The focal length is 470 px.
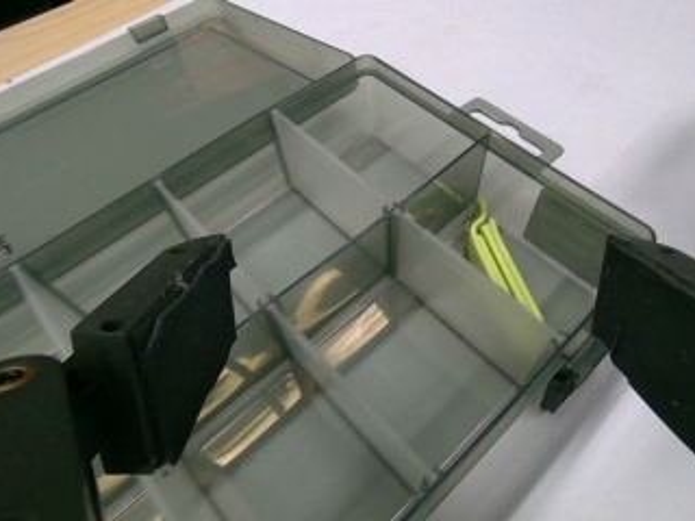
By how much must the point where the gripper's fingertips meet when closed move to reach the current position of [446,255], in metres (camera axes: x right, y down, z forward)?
(0.011, -0.004, 0.029)

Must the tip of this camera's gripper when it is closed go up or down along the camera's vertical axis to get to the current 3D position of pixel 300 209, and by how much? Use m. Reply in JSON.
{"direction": "up", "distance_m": 0.024}

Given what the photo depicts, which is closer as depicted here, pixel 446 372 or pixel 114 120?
pixel 446 372

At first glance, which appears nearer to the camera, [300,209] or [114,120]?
[300,209]

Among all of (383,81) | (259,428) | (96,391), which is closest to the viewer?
(96,391)

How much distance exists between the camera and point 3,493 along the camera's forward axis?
50mm

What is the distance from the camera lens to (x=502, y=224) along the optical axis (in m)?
0.186

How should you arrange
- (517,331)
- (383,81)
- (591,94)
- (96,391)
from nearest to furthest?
(96,391), (517,331), (383,81), (591,94)

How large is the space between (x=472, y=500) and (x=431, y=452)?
18 mm

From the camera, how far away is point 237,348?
13.9 cm

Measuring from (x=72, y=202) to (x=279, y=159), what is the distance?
9.9 centimetres

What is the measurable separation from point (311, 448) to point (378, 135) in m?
0.139

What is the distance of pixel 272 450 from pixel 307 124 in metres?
0.126

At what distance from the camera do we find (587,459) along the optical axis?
141 mm

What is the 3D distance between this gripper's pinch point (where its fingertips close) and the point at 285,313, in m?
0.051

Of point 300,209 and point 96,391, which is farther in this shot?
point 300,209

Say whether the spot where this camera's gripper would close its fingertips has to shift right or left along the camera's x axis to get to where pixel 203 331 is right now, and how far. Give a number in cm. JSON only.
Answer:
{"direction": "left", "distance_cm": 4.4}

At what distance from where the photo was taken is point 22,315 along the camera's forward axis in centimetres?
18.5

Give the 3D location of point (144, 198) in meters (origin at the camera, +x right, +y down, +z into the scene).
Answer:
(-0.068, -0.021, 0.165)

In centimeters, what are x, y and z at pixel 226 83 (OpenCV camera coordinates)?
(-6.3, -9.4, 25.5)

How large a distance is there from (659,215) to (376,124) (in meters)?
0.127

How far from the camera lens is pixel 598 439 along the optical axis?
144 mm

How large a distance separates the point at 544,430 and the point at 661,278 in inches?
3.51

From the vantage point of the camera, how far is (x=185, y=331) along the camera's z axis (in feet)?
0.266

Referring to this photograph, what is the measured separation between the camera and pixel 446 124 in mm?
176

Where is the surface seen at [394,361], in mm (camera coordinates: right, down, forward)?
(17, 35, 164)

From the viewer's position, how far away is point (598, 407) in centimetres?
14.9
